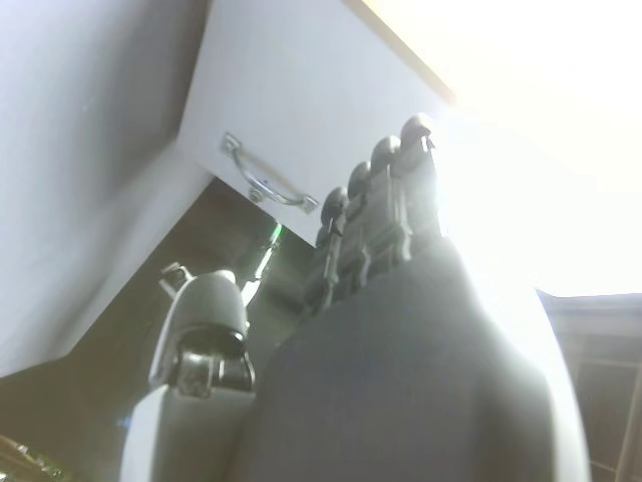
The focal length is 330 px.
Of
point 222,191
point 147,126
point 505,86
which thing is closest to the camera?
point 505,86

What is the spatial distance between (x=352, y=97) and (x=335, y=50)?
0.036 metres

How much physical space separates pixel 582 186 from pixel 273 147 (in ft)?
0.932

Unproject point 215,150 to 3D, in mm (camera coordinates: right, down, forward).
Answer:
(-138, -115, 356)

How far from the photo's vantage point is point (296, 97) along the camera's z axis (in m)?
0.278

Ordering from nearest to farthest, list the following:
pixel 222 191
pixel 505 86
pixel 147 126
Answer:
pixel 505 86
pixel 147 126
pixel 222 191

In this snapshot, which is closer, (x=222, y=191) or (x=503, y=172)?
(x=503, y=172)

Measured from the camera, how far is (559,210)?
1.021 ft

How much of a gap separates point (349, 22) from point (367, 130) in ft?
0.261

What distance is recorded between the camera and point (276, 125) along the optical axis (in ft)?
1.001

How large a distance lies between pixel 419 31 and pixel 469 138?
0.300 ft

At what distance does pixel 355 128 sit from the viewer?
283 mm

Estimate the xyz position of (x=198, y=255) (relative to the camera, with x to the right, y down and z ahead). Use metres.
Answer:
(-0.351, -0.002, 0.798)

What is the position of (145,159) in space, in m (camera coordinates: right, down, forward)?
(-0.224, -0.111, 0.374)

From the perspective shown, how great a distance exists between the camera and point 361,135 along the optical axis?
0.286 meters

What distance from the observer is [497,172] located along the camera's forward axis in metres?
0.292

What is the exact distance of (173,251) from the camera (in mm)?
793

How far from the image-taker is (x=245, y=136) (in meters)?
0.326

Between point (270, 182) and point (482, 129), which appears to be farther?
point (270, 182)

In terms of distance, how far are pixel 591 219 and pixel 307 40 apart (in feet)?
0.980

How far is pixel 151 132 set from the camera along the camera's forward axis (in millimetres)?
345

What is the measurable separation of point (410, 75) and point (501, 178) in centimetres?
12.4
